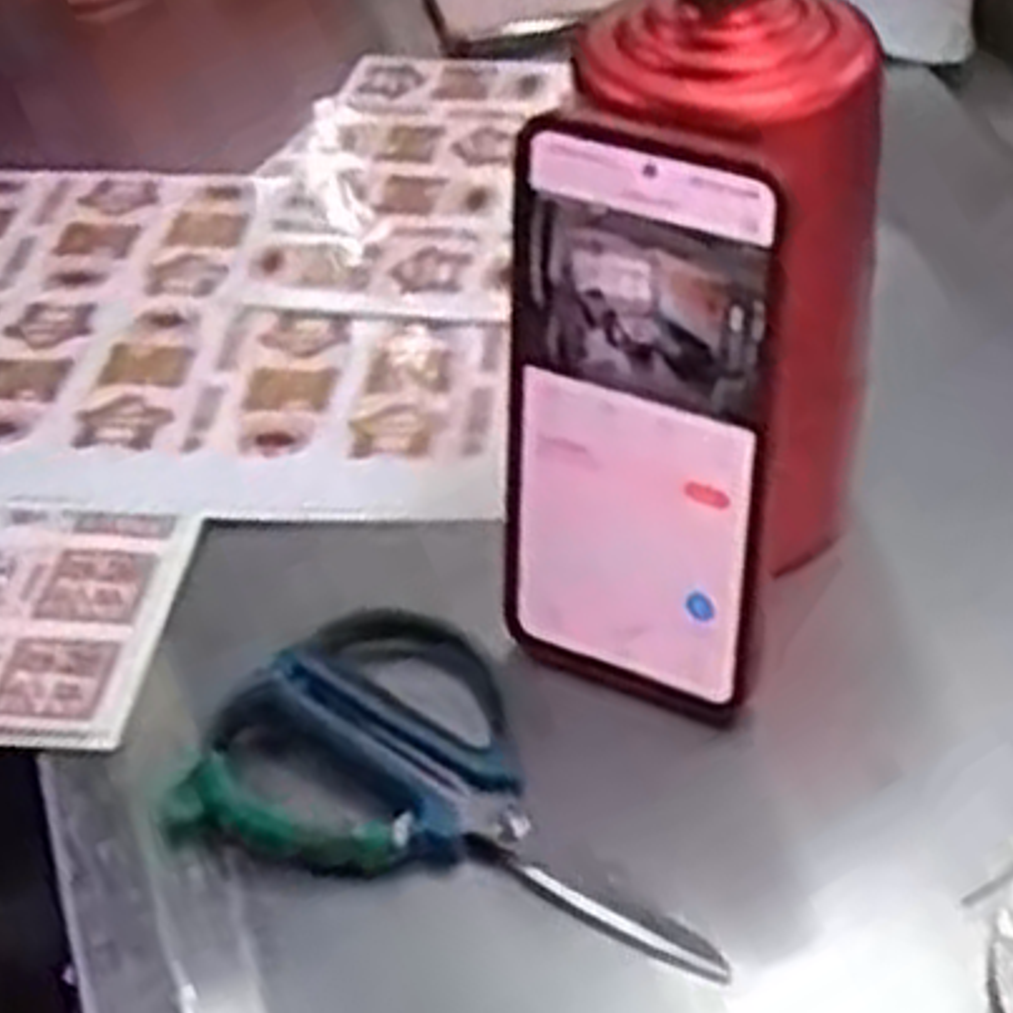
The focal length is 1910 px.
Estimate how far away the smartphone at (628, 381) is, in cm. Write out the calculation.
Edge pixels: (651, 135), (620, 689)
Actual size parallel to the image plane ≈ 15.3 cm
Apparent size = √((651 − 620)² + (689 − 135)²) = 555 px
Distance from the camera = focal length × actual size ÷ apparent size = 1910 × 15.3 ÷ 555 = 52.7 cm
